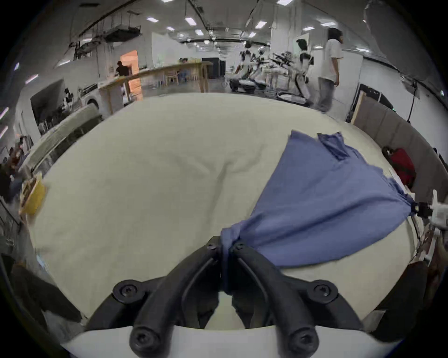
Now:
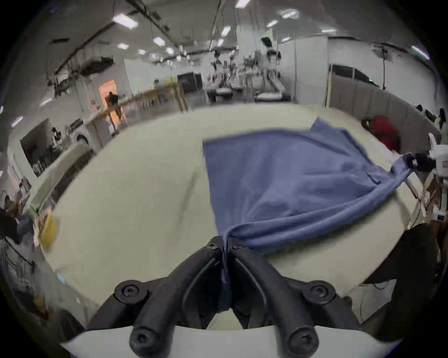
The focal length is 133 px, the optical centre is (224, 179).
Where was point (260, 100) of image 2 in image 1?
[283, 100]
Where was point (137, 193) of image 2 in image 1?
[143, 177]
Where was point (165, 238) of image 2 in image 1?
[178, 252]
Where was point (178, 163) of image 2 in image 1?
[202, 149]
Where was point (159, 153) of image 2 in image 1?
[178, 132]
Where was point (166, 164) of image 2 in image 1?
[185, 147]
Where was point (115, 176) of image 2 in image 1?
[119, 149]
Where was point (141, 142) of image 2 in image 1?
[157, 116]
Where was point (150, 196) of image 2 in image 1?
[161, 186]
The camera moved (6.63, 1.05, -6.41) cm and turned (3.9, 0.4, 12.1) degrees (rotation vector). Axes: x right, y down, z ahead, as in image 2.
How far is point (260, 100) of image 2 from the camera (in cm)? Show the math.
In image 1: (283, 100)
Lens distortion: too large to triangulate
Depth by eye ≈ 214.7 cm
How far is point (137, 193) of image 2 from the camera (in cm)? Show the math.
In image 1: (143, 177)
Lens distortion: too large to triangulate
Depth by eye ≈ 29.4 cm
